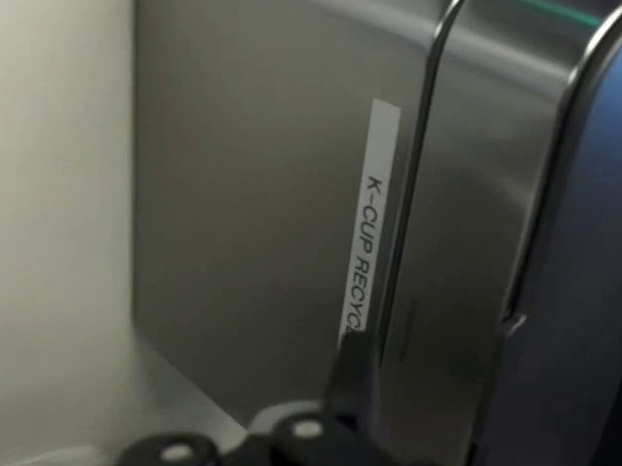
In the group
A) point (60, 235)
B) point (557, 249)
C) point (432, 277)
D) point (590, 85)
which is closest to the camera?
point (590, 85)

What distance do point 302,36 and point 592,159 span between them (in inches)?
4.28

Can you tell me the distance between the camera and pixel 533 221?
0.652 ft

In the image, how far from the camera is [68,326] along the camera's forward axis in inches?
14.83

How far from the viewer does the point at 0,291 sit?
1.139ft

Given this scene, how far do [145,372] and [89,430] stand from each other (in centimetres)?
4.1

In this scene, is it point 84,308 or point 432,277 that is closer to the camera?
point 432,277

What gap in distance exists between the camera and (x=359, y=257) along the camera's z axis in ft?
0.831

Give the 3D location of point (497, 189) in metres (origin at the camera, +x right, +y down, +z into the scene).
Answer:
(0.053, -0.013, 0.205)

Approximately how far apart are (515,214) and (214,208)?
0.150 m

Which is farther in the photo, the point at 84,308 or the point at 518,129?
the point at 84,308

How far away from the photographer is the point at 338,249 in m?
0.261

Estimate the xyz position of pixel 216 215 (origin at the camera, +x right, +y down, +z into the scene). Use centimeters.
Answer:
(-3.8, -0.7, 31.6)

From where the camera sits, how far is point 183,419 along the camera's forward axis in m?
0.453

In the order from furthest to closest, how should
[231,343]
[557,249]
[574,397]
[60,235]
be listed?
[60,235] > [231,343] > [574,397] > [557,249]

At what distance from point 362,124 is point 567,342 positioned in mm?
103

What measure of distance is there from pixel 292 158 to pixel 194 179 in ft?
0.219

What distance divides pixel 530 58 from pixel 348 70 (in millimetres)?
67

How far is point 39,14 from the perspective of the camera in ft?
1.018

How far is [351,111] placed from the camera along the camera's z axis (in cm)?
24.3

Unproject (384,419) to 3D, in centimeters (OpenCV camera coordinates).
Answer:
(2.7, 6.8, 26.2)

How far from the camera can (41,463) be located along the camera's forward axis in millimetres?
400

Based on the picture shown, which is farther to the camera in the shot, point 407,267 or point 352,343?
point 407,267
